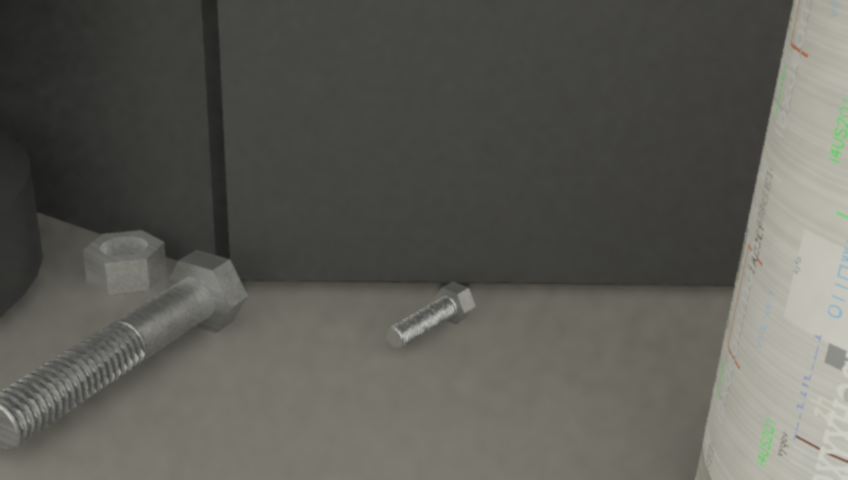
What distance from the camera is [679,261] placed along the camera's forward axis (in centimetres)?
28.0

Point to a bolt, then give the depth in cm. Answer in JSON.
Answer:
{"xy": [123, 345], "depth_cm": 22.3}

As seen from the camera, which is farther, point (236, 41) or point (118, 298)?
point (118, 298)

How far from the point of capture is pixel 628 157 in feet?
0.868

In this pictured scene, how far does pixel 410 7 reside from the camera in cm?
24.3

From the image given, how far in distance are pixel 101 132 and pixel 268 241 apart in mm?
63

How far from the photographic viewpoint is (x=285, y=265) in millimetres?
273

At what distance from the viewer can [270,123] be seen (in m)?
0.255

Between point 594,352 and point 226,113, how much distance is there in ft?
0.377

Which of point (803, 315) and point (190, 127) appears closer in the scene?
point (803, 315)

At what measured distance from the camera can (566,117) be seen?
25.9 cm

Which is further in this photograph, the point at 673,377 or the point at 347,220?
the point at 347,220

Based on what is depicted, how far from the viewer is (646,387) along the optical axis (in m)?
0.239

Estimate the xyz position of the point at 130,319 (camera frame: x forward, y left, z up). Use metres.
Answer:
(0.228, 0.070, -0.019)

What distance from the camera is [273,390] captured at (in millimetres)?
231

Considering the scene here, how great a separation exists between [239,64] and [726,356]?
14.1cm

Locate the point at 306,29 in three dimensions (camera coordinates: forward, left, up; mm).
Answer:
(244, 30, 53)

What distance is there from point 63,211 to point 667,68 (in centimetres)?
19.1
